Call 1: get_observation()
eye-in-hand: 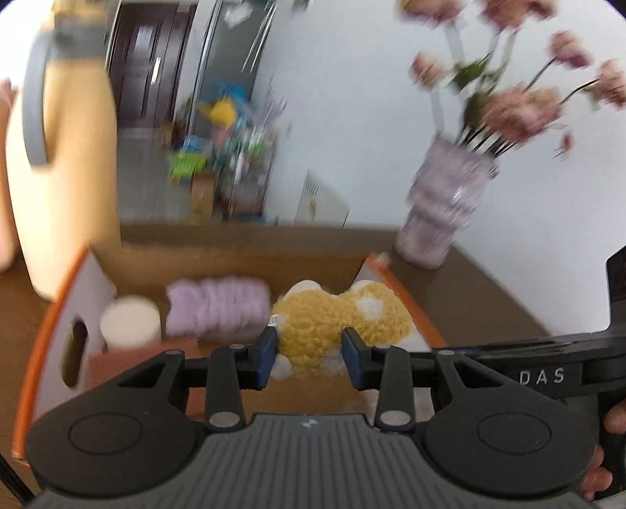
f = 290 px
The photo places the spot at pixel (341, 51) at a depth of 112.5 centimetres.
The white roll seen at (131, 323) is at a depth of 21.8 centimetres.
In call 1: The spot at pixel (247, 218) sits 202.7 centimetres from the camera.
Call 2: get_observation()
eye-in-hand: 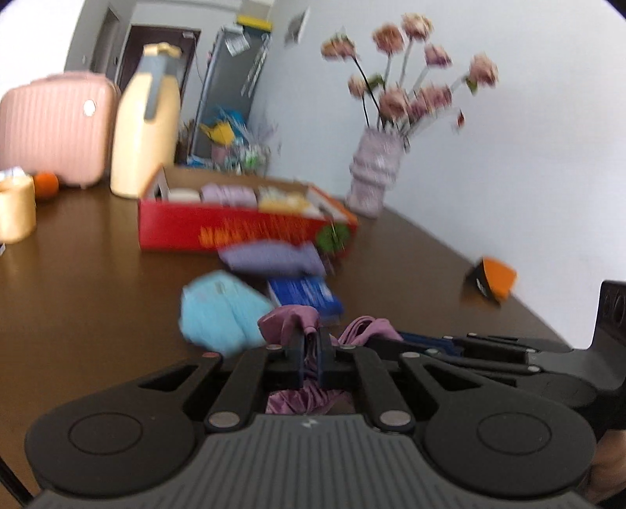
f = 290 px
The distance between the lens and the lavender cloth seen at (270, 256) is 33.0 centimetres.
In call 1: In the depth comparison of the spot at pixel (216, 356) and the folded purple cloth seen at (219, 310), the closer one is the spot at pixel (216, 356).
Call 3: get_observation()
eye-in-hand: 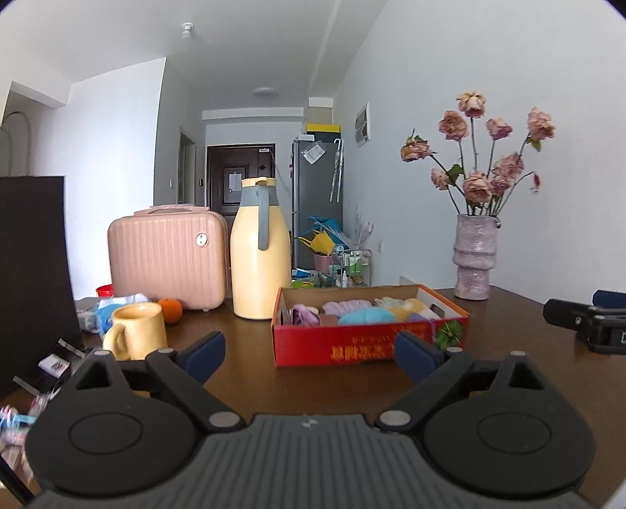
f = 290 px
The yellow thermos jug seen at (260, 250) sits 59.4 centimetres from the camera.
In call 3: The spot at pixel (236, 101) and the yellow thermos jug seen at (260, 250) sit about 414.4 centimetres from each other.
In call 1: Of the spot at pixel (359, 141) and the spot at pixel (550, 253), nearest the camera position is the spot at pixel (550, 253).
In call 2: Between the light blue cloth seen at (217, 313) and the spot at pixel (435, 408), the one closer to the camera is the spot at pixel (435, 408).
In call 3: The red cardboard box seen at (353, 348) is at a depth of 41.9 centimetres.
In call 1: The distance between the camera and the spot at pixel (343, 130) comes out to 115.2 centimetres.
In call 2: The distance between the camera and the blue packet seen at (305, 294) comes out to 32.0 centimetres.
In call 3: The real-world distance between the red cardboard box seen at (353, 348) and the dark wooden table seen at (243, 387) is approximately 16.9 centimetres.
